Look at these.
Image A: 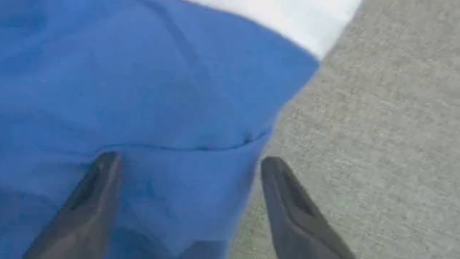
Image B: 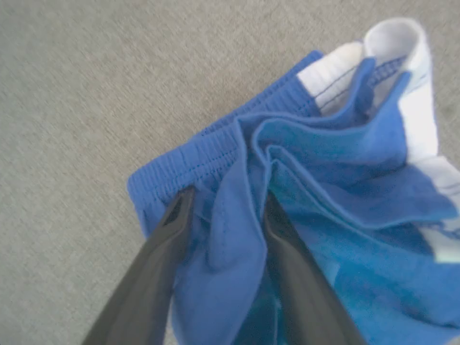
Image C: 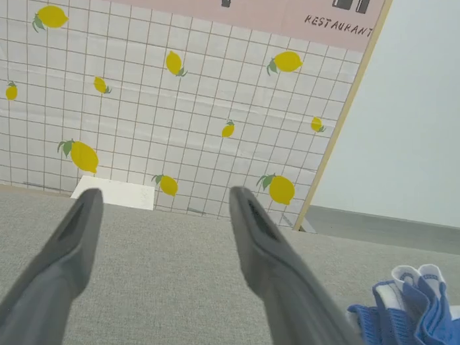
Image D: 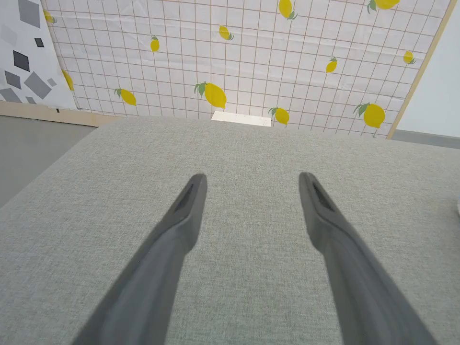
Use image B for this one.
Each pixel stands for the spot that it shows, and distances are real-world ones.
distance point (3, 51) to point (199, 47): 12.9 cm
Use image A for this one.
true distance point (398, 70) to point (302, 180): 5.5 cm
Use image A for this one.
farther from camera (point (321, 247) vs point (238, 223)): point (238, 223)
